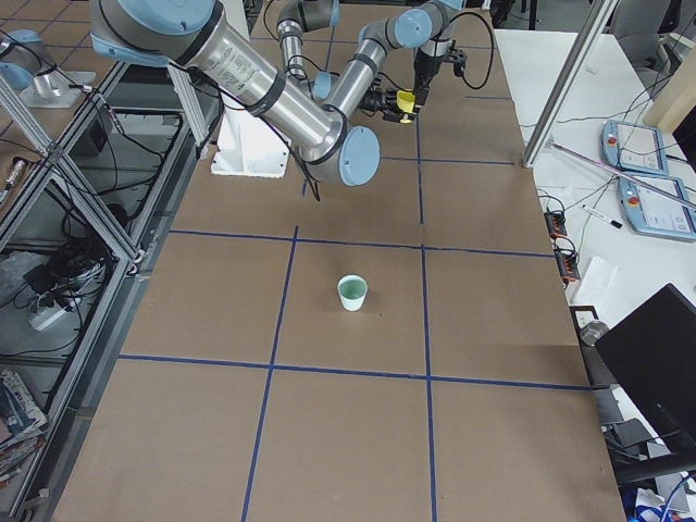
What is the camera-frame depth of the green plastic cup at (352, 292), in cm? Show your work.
Physical size ≈ 10.2 cm
Edge pixels: (352, 274), (352, 311)
Size in pixels = 311 - 274 = 37 px
Focal length ≈ 400 px
Depth = focal length * physical size / size in pixels = 400 * 10.2 / 37 = 110.3 cm
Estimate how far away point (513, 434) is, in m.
0.931
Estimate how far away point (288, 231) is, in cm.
127.1
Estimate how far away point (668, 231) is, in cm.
137.0
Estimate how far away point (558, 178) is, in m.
1.558
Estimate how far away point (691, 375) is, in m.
0.757
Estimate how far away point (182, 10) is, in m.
0.545
